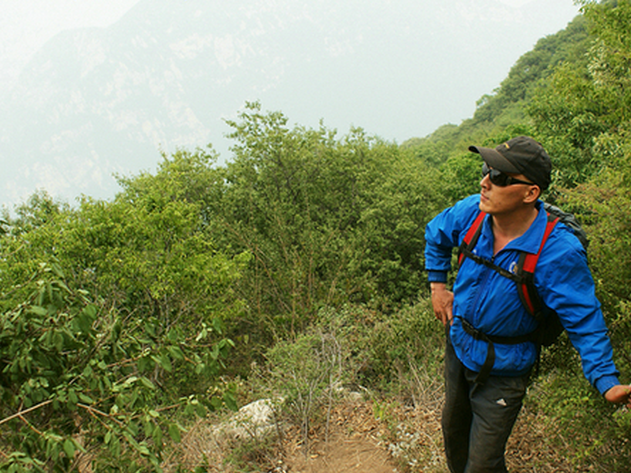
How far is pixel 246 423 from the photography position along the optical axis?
4912 mm

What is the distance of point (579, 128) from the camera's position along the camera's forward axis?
17679 mm

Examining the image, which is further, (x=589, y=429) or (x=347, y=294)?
(x=347, y=294)

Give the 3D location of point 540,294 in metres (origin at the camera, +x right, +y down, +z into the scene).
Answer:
(1.05, 0.27, 2.25)

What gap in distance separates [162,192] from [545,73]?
148ft

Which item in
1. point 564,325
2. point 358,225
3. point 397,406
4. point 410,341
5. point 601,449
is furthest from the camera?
point 358,225

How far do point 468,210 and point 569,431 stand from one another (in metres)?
1.28

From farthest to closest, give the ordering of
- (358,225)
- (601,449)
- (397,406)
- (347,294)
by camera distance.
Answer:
1. (358,225)
2. (347,294)
3. (397,406)
4. (601,449)

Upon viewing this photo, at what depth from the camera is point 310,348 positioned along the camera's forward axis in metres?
5.97

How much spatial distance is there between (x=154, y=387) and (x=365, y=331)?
6189 millimetres

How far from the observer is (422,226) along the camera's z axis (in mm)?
19956

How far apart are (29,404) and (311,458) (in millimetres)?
3244

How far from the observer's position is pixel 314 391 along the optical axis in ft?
16.8

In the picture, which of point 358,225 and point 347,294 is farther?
point 358,225

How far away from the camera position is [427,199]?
20923 millimetres

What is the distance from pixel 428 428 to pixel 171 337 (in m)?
3.12

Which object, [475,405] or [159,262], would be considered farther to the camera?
[159,262]

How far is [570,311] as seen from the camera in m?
2.14

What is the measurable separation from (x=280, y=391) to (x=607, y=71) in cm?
1140

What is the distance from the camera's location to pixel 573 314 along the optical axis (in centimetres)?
214

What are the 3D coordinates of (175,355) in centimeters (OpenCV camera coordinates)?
(-49, 42, 167)

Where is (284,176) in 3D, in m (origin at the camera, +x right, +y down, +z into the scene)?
(-1.40, -2.71, 21.60)

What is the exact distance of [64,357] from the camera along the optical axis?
6.55 ft
